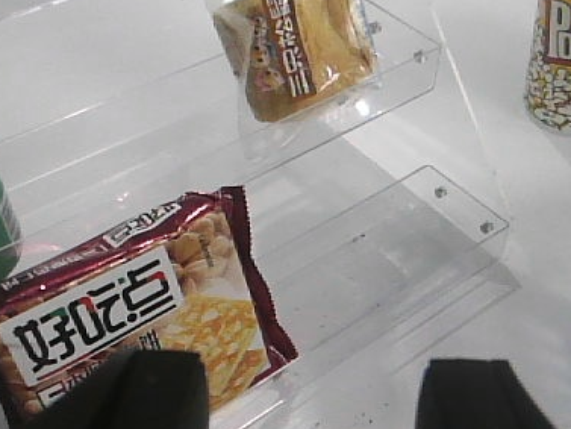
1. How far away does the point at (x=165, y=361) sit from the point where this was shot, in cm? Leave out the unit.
11
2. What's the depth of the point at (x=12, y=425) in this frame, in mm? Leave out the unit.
351
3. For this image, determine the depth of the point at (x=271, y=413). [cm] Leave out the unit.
42
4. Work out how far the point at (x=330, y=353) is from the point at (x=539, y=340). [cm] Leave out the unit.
13
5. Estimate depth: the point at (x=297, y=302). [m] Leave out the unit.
0.48
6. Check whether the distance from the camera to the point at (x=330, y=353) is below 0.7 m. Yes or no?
Yes.
